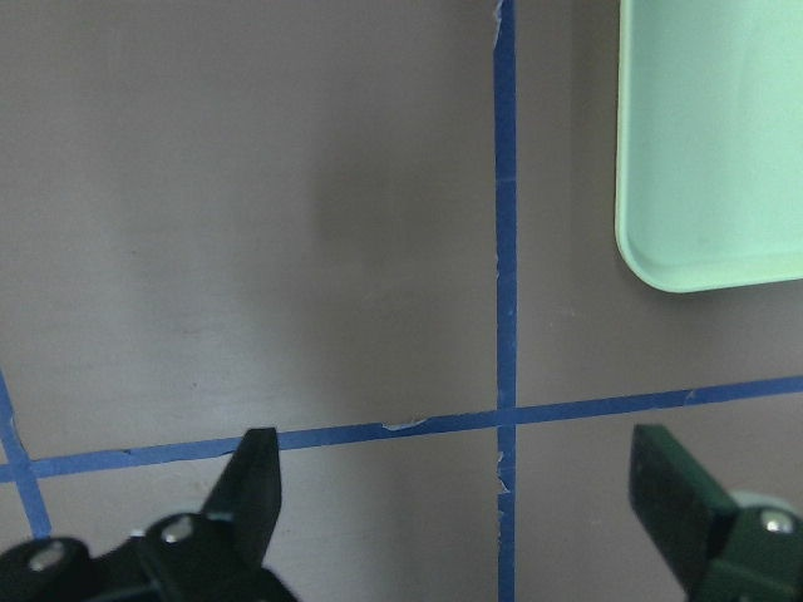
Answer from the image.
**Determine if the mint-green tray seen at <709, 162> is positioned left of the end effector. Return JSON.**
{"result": false}

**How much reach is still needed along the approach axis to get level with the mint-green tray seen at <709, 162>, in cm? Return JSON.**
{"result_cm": 13.4}

